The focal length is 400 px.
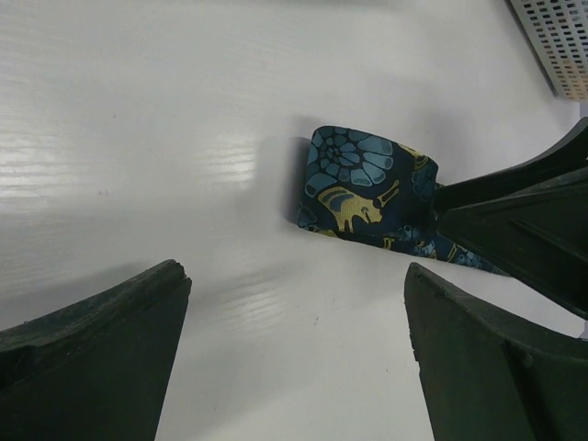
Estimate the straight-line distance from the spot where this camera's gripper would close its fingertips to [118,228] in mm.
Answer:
80

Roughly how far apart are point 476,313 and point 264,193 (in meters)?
0.150

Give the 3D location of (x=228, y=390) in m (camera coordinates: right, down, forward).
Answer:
(-0.034, 0.089, 0.208)

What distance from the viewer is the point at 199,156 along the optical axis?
0.650 ft

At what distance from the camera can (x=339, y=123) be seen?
264mm

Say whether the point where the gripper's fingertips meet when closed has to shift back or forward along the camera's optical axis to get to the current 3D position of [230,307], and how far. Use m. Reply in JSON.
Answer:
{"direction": "forward", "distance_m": 0.060}

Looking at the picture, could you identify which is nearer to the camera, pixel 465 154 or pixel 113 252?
pixel 113 252

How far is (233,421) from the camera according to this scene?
0.210m

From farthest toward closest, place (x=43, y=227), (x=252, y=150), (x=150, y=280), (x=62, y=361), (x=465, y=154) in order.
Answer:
1. (x=465, y=154)
2. (x=252, y=150)
3. (x=43, y=227)
4. (x=150, y=280)
5. (x=62, y=361)

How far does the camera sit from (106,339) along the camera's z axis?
9.2cm

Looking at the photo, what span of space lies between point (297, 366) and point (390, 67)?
22.5 centimetres

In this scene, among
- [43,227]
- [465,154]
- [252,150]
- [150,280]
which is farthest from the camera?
[465,154]

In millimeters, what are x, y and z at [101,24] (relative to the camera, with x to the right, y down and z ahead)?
(-81, -82, 169)

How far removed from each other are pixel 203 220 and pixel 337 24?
0.163m

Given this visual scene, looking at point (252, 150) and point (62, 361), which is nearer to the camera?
point (62, 361)

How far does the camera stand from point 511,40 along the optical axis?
461mm

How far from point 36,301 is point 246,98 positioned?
13.6 centimetres

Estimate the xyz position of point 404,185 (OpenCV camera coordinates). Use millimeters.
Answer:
(64, -20, 227)

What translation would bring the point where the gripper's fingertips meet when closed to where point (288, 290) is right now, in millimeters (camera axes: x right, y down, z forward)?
(-3, 23, 86)

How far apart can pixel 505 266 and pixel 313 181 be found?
0.108 m

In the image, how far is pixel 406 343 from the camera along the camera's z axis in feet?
1.035

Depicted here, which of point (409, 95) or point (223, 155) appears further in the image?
point (409, 95)

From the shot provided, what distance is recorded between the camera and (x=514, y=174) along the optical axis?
0.259 meters

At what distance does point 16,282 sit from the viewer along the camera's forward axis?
0.490 feet

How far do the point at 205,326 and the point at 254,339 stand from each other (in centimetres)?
3.2

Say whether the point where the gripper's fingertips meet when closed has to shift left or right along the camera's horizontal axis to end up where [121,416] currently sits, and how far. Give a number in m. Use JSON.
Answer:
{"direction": "left", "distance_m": 0.043}

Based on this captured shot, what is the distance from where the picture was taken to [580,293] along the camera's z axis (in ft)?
0.605
